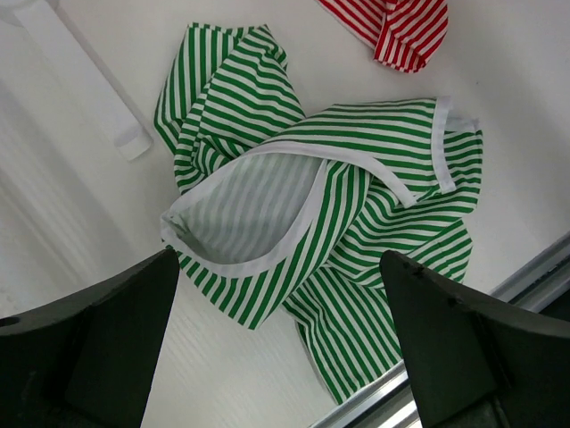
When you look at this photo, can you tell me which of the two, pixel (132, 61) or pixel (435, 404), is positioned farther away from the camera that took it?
pixel (132, 61)

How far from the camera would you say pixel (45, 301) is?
~300 mm

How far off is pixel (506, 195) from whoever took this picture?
~359 mm

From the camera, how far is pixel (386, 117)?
~295 mm

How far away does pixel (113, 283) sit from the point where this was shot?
~105 mm

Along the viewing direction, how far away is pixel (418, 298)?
~113 mm

